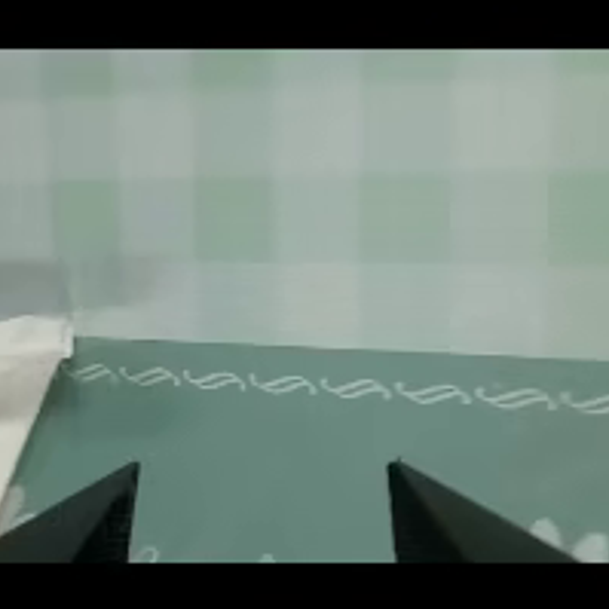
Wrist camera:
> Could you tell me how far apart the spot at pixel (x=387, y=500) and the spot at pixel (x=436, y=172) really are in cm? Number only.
15.3
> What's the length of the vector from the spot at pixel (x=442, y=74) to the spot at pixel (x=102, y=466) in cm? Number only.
25.5
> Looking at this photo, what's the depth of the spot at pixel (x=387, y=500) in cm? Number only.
33.2
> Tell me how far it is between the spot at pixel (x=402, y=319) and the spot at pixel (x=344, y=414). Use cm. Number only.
5.3
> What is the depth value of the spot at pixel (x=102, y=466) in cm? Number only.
36.6
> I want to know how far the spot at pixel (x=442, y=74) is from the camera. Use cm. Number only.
31.7
